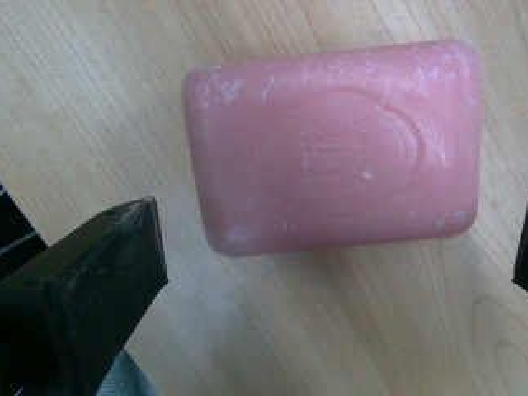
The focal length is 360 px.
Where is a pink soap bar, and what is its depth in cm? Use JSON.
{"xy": [335, 136], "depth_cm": 9.1}
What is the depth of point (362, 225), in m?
0.096
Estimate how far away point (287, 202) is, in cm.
9.5
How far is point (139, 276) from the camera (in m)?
0.073
